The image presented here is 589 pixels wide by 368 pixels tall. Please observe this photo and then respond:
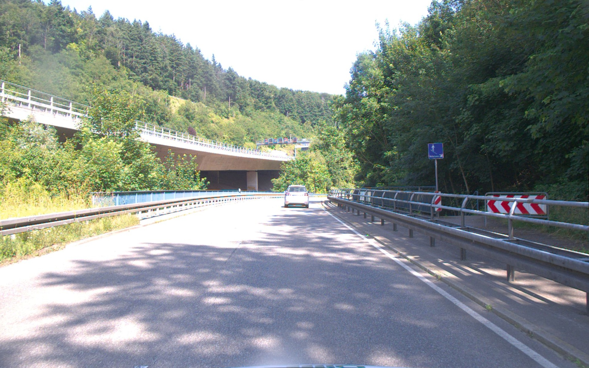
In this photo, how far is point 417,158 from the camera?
25627 millimetres

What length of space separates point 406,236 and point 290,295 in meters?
7.26

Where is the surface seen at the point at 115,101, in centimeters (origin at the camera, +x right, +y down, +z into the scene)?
(-998, -412, 2694)

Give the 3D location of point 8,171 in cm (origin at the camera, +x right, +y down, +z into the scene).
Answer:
(-924, -29, 1576)

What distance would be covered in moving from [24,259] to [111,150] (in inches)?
528

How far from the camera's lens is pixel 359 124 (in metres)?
45.2

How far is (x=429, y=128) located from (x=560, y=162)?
8.93 meters

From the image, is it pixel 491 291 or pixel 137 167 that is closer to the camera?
pixel 491 291

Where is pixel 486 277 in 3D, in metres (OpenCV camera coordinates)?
(2.95, 1.44, 7.81)

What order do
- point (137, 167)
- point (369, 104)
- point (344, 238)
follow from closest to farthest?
point (344, 238) < point (137, 167) < point (369, 104)

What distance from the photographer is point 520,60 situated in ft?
66.5

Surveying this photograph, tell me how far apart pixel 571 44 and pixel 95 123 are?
2508cm

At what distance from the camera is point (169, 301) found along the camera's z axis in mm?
6375

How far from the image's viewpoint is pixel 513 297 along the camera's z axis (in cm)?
649

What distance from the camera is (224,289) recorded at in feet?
23.3

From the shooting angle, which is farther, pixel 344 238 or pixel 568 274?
pixel 344 238

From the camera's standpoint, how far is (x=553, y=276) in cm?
569

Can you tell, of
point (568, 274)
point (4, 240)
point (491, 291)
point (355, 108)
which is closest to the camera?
point (568, 274)

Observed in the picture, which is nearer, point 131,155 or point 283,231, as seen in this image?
point 283,231

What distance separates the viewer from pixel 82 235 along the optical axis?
12771 millimetres

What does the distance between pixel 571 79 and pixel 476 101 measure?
340 inches

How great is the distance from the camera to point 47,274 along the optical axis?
26.9ft

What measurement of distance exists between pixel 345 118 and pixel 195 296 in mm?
41209
